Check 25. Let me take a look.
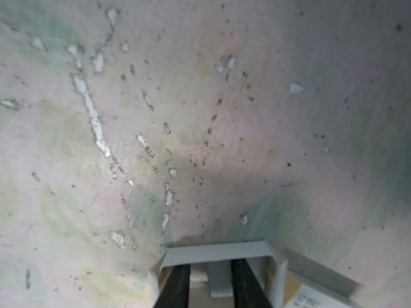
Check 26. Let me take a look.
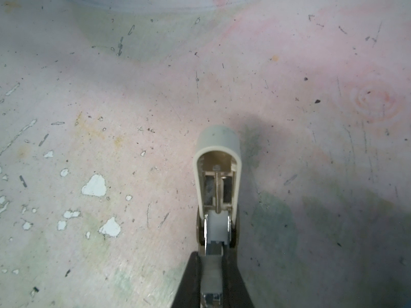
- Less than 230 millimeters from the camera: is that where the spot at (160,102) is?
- yes
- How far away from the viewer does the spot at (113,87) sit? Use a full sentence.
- The estimated depth of the spot at (113,87) from the camera is 169 millimeters.
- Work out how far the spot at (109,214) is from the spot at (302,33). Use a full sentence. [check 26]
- The actual distance between the spot at (109,214) and the spot at (302,33) is close to 228 millimeters.
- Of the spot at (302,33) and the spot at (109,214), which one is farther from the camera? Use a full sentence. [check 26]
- In terms of distance to the camera, between the spot at (109,214) and the spot at (302,33) the larger belongs to the spot at (302,33).
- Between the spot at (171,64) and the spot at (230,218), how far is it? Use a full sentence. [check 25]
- The distance of the spot at (230,218) from the spot at (171,64) is about 73 millimeters.
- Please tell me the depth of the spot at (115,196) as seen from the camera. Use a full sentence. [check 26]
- The distance between the lens and the spot at (115,196) is 143 millimeters.
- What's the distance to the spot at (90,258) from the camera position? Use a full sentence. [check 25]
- The range from the camera to the spot at (90,258) is 93 millimeters.
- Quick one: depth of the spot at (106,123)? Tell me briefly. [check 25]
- The spot at (106,123) sits 76 millimeters from the camera.
